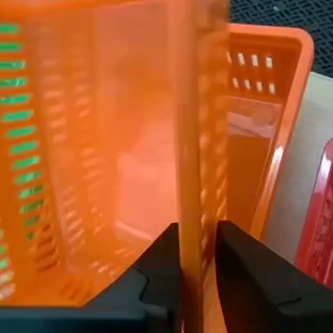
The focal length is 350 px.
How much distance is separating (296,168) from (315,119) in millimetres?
30

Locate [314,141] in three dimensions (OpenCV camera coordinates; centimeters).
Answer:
(8.6, -1.5, 20.3)

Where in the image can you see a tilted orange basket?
[44,133]

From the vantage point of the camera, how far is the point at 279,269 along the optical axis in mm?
72

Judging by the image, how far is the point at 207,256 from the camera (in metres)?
0.090

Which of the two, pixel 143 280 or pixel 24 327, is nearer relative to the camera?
pixel 24 327

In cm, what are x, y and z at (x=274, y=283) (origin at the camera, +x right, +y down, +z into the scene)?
(2.1, 2.2, 6.5)

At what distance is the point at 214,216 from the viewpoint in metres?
0.096

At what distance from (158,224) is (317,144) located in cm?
10.4

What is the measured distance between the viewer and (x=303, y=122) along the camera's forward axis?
0.679 feet

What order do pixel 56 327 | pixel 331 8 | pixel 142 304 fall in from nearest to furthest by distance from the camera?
pixel 56 327 → pixel 142 304 → pixel 331 8

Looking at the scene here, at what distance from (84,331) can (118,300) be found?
0.082ft

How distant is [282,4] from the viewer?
0.668 m

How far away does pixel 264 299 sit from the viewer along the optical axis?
0.063 metres

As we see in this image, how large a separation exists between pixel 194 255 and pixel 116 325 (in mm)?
48

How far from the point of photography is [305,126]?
0.206 meters

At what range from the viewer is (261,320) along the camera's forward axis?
2.51 inches
